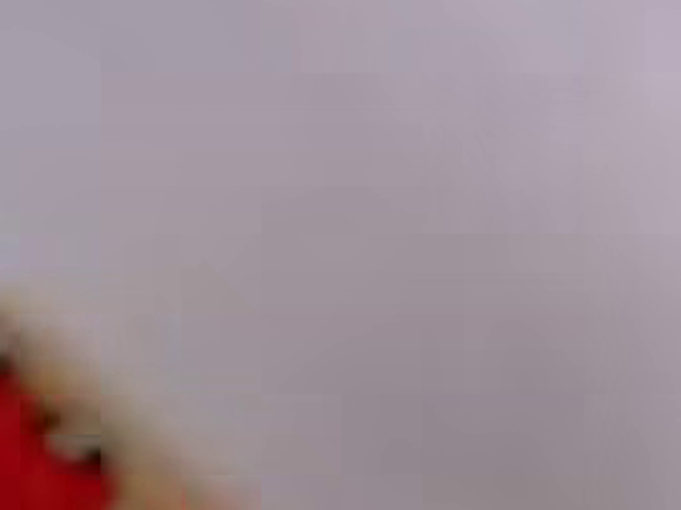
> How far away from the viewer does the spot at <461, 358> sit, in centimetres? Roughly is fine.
32
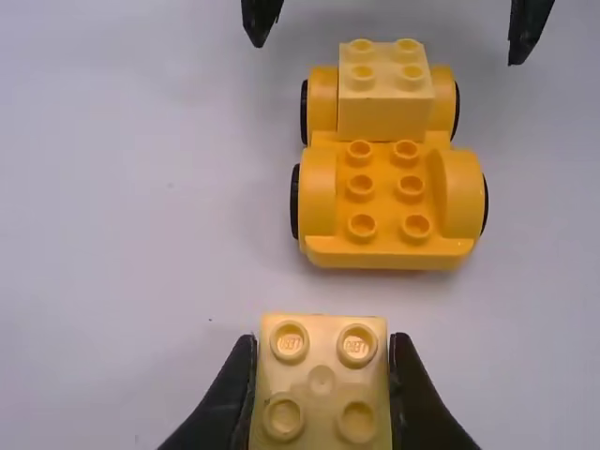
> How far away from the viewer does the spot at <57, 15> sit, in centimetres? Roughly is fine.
25
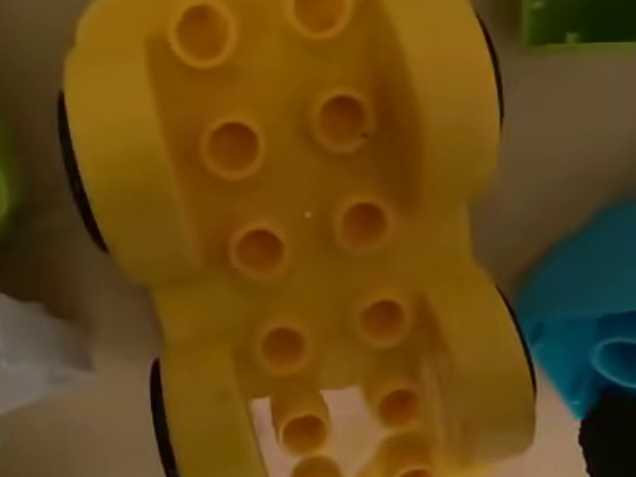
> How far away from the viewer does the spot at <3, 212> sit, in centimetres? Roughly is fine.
9
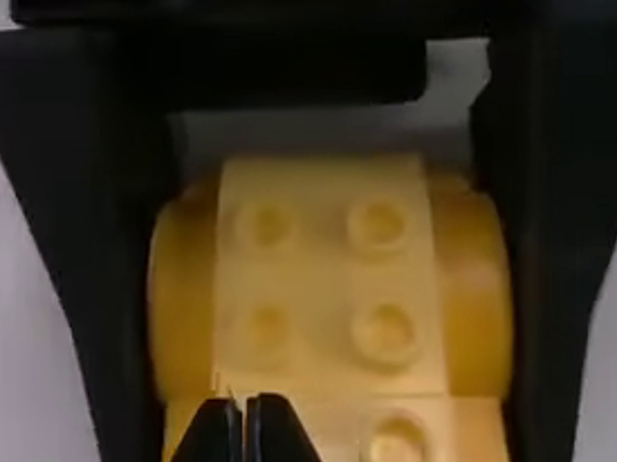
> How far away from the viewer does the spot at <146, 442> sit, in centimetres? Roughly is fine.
14
